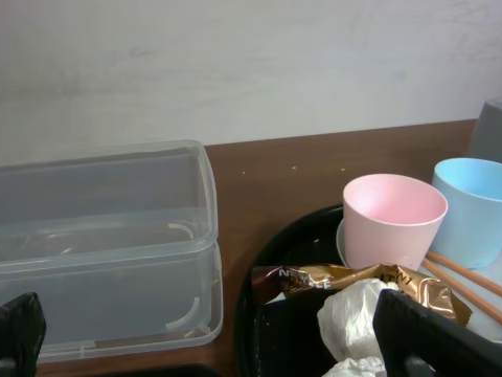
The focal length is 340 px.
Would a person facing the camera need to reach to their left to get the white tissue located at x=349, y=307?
Yes
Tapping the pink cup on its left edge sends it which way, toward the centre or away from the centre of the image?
Away from the centre
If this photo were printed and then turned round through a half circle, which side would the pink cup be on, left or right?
Left
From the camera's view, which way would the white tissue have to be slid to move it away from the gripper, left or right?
Right
